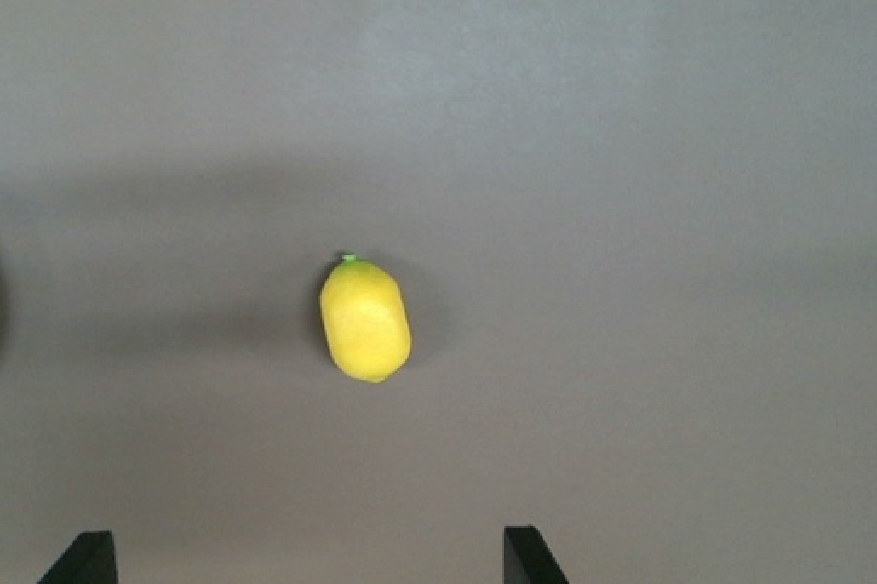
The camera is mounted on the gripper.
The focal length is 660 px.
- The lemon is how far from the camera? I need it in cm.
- 44.6 cm
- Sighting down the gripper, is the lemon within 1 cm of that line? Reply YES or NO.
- NO
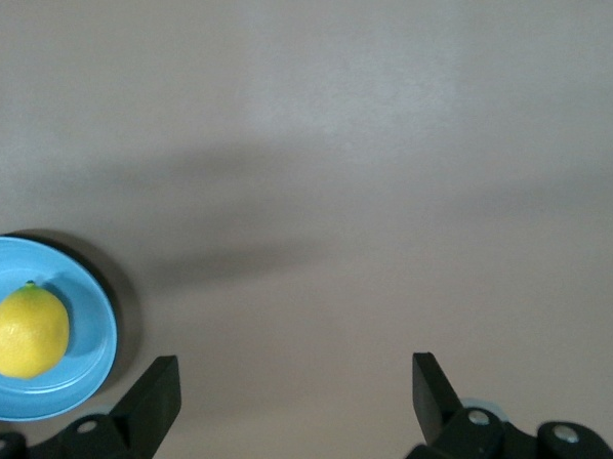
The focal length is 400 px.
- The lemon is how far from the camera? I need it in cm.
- 36.3 cm
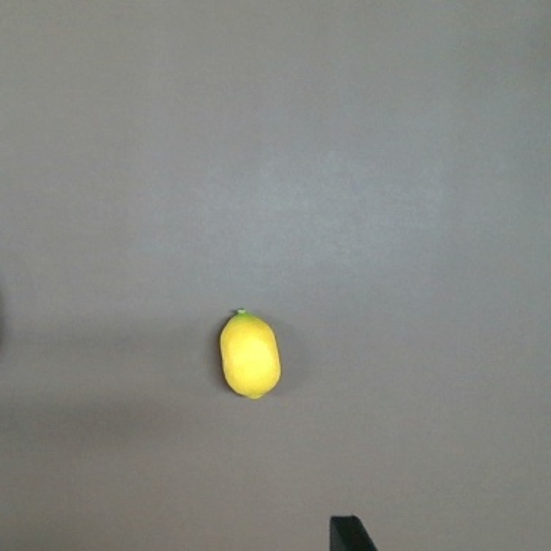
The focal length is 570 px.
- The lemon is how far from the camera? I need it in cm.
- 56.8 cm
